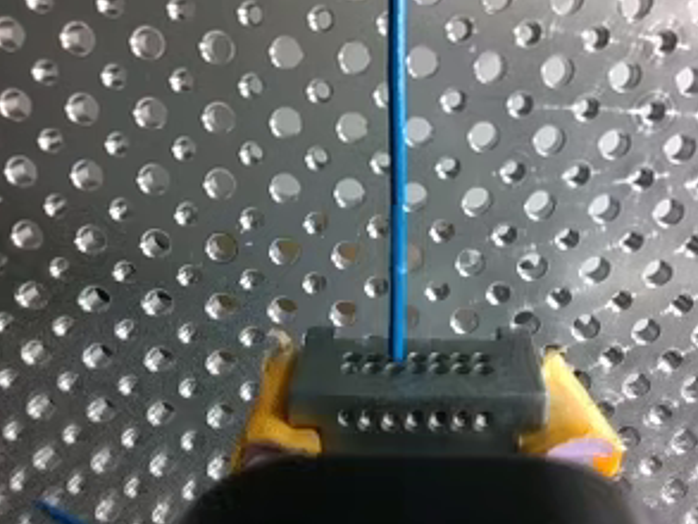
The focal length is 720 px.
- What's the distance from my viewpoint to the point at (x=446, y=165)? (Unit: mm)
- 226 millimeters
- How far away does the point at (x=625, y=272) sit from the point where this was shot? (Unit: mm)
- 226 millimeters
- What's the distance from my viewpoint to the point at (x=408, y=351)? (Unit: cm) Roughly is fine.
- 12 centimeters
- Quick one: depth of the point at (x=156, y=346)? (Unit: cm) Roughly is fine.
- 24 centimeters
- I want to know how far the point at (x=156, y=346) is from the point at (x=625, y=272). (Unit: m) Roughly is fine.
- 0.16 meters
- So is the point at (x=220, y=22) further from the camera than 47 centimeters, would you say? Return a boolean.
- false
